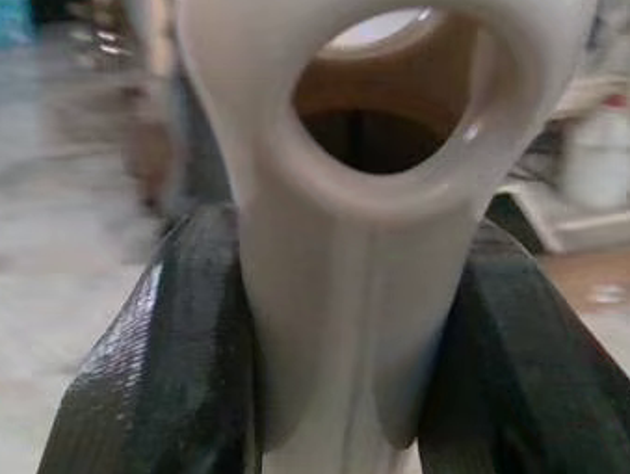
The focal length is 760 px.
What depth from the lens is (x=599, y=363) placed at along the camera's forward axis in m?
0.069

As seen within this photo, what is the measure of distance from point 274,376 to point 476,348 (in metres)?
0.021

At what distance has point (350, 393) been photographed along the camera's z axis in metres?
0.077

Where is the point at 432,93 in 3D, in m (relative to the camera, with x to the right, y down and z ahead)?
(0.010, -0.012, 0.065)

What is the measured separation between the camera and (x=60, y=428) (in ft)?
0.219

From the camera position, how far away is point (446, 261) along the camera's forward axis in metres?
0.068

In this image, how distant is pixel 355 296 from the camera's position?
0.068 metres

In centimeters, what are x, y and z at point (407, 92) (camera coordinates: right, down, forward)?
(0.8, -1.3, 6.6)

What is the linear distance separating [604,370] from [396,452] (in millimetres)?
26

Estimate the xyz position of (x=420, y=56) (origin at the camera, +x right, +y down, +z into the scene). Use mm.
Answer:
(9, -15, 64)

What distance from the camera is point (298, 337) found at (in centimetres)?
7.3

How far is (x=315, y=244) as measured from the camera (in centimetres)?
6.4

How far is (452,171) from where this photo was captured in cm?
6.2

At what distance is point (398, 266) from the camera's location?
6.5 cm
